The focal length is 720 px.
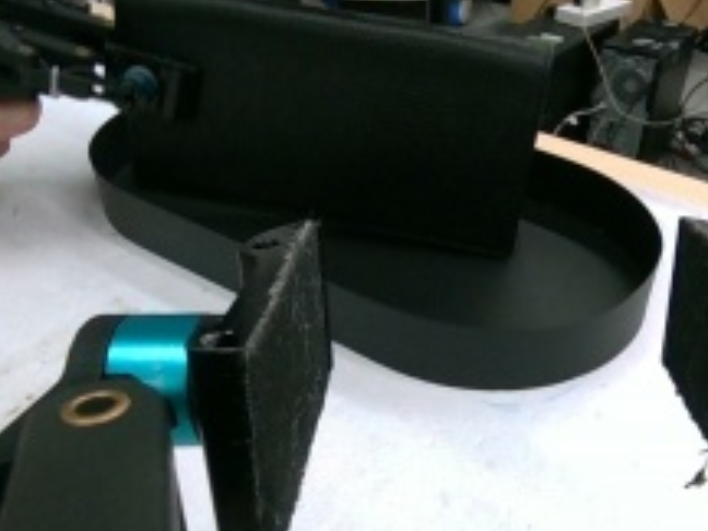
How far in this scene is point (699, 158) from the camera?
1838 millimetres

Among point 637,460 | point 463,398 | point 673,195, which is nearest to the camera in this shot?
point 637,460

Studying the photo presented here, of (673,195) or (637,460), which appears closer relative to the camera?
(637,460)

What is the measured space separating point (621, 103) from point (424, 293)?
148.4cm

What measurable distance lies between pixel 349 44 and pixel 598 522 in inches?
8.80

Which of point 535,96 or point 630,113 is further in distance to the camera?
point 630,113

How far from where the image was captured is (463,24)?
9.363 feet

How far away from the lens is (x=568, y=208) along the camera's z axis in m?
0.361

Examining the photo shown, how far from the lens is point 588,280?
1.055ft

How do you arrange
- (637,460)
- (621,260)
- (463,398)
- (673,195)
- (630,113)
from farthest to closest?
1. (630,113)
2. (673,195)
3. (621,260)
4. (463,398)
5. (637,460)

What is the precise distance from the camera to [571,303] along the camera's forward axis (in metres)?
0.307

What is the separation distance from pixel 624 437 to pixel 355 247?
16.0 cm

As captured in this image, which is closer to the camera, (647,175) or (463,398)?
(463,398)

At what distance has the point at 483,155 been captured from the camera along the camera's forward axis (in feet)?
1.053

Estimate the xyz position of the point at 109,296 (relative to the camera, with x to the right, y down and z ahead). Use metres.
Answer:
(-0.103, 0.014, 0.320)

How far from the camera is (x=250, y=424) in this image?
80mm

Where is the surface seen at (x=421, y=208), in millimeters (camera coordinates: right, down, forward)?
(33, -27, 340)

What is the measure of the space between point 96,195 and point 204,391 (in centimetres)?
34.1

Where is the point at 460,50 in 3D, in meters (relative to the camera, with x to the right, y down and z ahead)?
(0.047, -0.092, 0.309)

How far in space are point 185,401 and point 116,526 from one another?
0.026m

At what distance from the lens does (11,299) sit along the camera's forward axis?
0.320 m

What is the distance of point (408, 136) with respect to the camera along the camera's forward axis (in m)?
0.329
